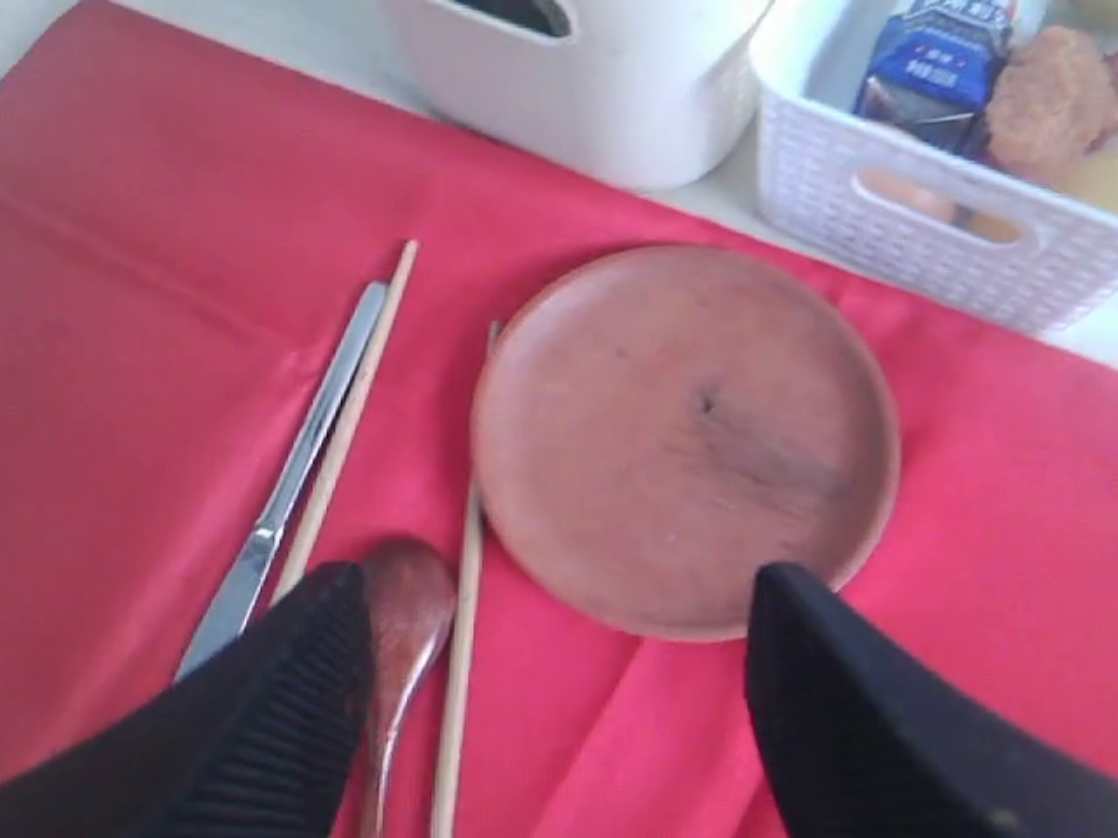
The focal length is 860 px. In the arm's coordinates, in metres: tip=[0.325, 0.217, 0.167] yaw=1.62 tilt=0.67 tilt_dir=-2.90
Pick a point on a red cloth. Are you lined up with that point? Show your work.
Red cloth: pixel (203, 201)
Spot straight below the gripper: (626, 641)
Offset right in the image ~ -0.182 m
Offset up in the image ~ 0.181 m
Image right, in the arm's axes = (cos(yaw), sin(yaw)) = (cos(1.62), sin(1.62)) = (-0.049, 0.999)
Image up, in the arm's axes = (-sin(yaw), cos(yaw)) = (-0.999, -0.049)
Move = offset right * image right + offset up * image up = -0.182 * (-0.049, 0.999) + 0.181 * (-0.999, -0.049) = (-0.172, -0.191) m
New position = tip + move = (0.325, 0.217) + (-0.172, -0.191) = (0.153, 0.026) m
Length of the move = sqrt((-0.172)**2 + (-0.191)**2) = 0.257 m
Lined up (within 0.02 m)? 0.257 >= 0.02, so no
